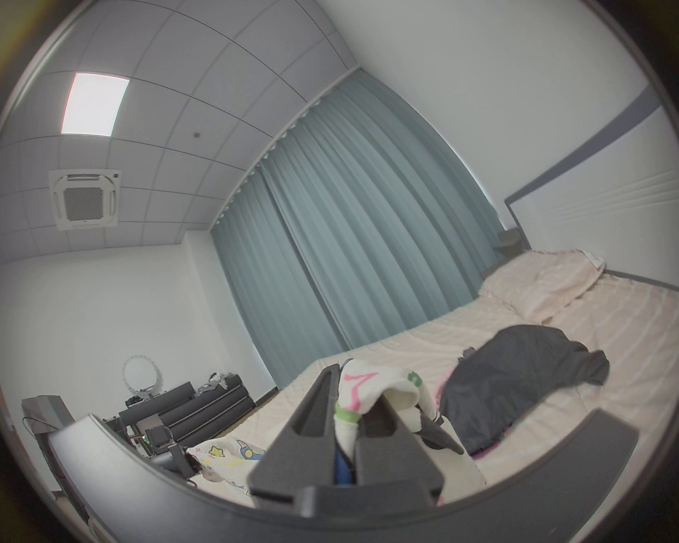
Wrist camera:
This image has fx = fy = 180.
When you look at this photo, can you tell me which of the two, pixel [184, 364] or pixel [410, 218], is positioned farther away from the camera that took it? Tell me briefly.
Pixel [184, 364], I'd say.

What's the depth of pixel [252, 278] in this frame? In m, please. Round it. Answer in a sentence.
The depth is 2.3 metres.

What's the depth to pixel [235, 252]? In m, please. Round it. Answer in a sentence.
That's 2.5 metres.

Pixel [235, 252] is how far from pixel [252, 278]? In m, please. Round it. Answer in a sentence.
They're about 0.6 metres apart.

